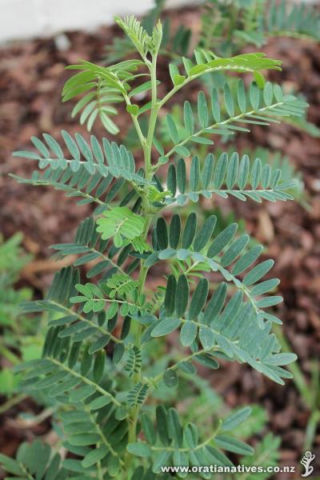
[request] What is the depth value of the plant stem near (145, 237) in centimeters?
[reply] 49.5
[request] Work out how far the spot at (150, 44) is from the plant stem near (145, 237). [centimeters]
[reply] 9.9
[request] Please report the distance between the lens and the spot at (270, 350). [centimeters]
[reply] 47.5
[request] How far from the camera would you say the spot at (254, 330) is in centimeters?
[reply] 47.2
[request] Give me the depth of the spot at (150, 44). [centimeters]
[reply] 47.8
